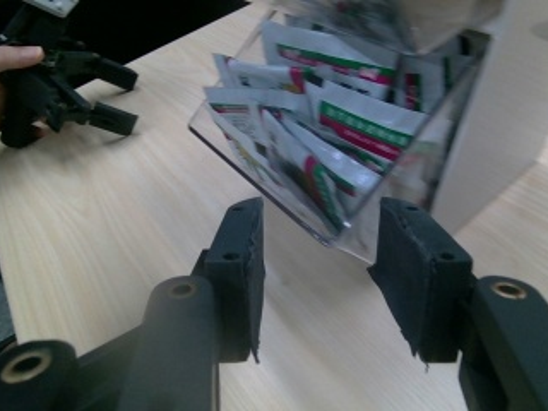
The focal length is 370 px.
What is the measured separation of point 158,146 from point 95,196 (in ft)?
0.237

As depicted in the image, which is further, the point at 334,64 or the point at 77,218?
the point at 77,218

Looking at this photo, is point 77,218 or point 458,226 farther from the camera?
point 77,218

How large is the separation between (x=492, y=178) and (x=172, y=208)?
225 mm

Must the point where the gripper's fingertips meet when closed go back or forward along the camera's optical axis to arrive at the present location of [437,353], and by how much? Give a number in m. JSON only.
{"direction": "back", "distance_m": 0.035}

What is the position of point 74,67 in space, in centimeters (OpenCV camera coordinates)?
(-21.1, -14.6, 40.0)

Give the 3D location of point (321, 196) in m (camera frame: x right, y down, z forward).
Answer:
(0.021, -0.004, 0.164)

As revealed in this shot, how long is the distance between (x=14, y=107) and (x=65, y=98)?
0.076 meters

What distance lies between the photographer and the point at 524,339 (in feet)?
0.182

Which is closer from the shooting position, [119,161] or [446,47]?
[446,47]

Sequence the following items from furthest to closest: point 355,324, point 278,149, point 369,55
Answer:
1. point 355,324
2. point 278,149
3. point 369,55

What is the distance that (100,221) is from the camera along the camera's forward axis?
0.993ft

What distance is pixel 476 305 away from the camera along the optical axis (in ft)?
0.222

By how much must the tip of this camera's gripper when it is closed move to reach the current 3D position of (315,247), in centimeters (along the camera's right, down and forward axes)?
(1.4, 1.9, 13.0)

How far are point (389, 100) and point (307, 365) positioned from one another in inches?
5.45

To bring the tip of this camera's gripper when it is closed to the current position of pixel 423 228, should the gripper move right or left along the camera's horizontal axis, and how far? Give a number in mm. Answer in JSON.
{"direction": "right", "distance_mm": 21}

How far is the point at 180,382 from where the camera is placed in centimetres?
5.1

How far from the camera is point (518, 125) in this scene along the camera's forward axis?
0.637ft

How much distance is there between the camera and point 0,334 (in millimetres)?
1129

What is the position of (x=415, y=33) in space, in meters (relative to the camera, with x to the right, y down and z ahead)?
(0.047, -0.057, 0.121)

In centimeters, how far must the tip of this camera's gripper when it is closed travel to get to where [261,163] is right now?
8.4

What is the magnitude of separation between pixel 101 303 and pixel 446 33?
24.6 centimetres

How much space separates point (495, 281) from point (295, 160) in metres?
0.115

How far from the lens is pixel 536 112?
20.0 centimetres

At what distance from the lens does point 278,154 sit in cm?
18.2

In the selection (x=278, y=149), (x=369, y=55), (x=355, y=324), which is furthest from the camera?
(x=355, y=324)

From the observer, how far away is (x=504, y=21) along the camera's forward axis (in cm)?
13.3
